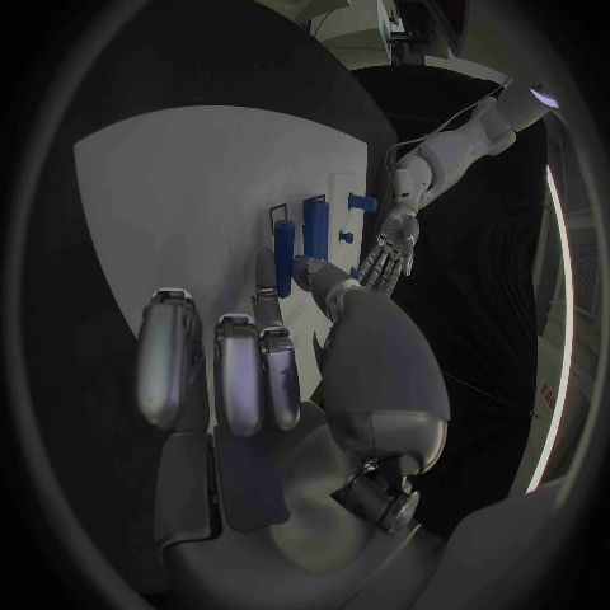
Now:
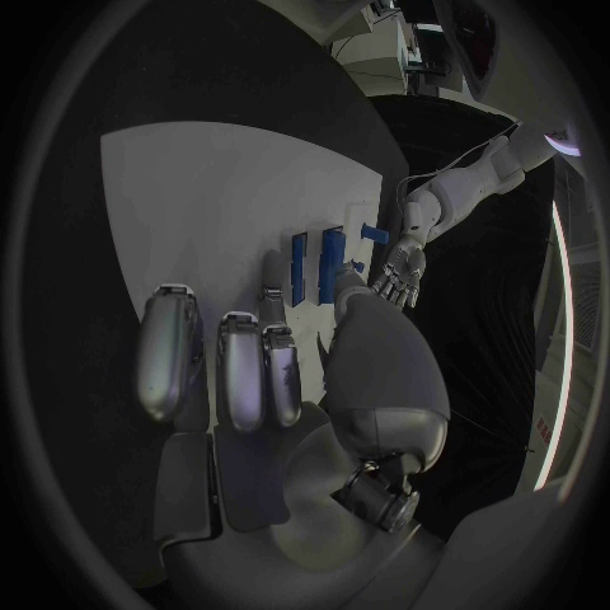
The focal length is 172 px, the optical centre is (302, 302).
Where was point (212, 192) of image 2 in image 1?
[183, 176]
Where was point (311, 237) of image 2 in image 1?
[292, 208]
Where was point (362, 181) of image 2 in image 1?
[347, 150]
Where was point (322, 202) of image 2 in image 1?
[302, 173]
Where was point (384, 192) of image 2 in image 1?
[371, 161]
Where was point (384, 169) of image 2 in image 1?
[370, 138]
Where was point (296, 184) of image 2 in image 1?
[272, 157]
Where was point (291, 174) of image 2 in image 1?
[265, 148]
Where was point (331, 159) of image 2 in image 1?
[308, 129]
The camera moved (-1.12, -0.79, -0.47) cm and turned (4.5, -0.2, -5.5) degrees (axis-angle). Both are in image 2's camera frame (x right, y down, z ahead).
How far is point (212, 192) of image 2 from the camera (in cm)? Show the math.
Same point in image 1: (183, 176)
Lens distortion: too large to triangulate
Depth: about 8.9 cm
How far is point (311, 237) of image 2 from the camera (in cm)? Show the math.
Same point in image 1: (292, 208)
Lens distortion: too large to triangulate
Depth: about 15.7 cm
